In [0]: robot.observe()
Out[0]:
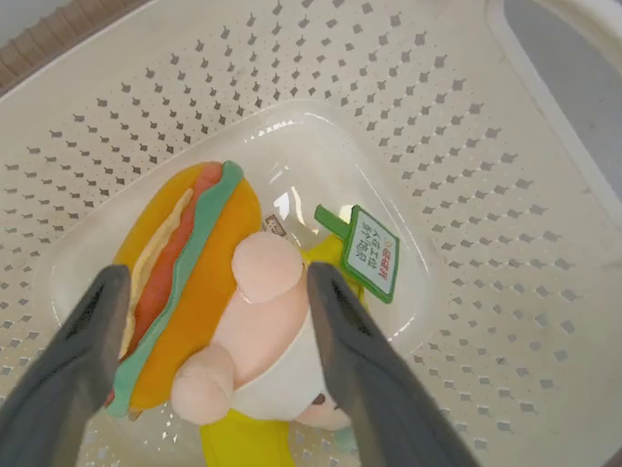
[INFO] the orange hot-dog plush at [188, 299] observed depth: 0.208 m
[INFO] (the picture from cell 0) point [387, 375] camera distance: 0.073 m
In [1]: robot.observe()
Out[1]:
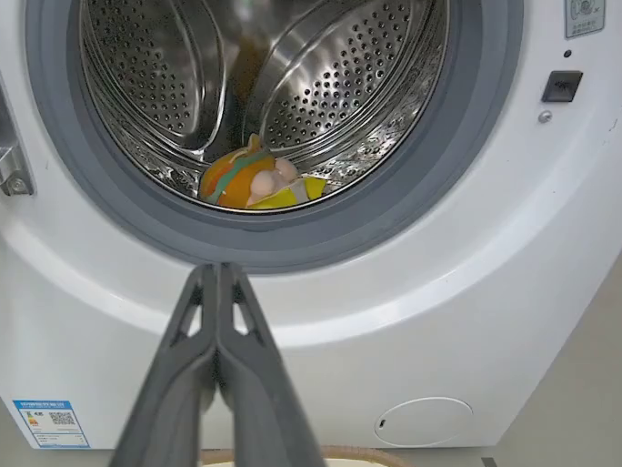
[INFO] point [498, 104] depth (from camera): 0.351 m
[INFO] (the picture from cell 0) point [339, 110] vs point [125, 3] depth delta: 0.136 m
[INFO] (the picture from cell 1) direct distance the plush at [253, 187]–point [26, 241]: 0.260 m
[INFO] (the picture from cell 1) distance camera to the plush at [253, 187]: 0.531 m
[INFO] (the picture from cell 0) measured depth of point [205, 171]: 0.227 m
